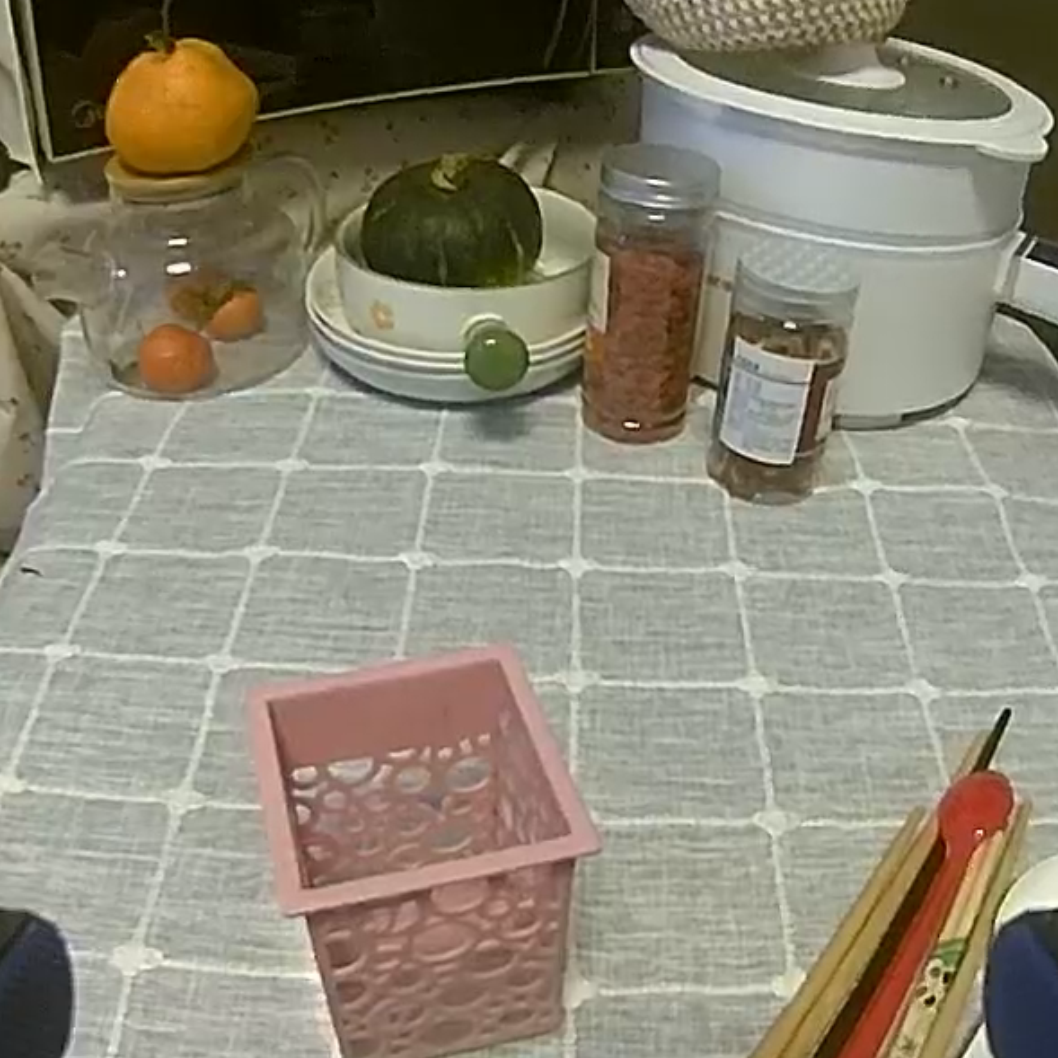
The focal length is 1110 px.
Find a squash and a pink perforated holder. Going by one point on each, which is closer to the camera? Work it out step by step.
Squash: at (457, 216), depth ≈ 55.4 cm
Pink perforated holder: at (426, 816), depth ≈ 33.9 cm
Comparison: 33.9 < 55.4
Answer: pink perforated holder
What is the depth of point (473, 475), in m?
0.541
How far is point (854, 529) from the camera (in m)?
0.517
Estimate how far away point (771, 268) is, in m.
0.468
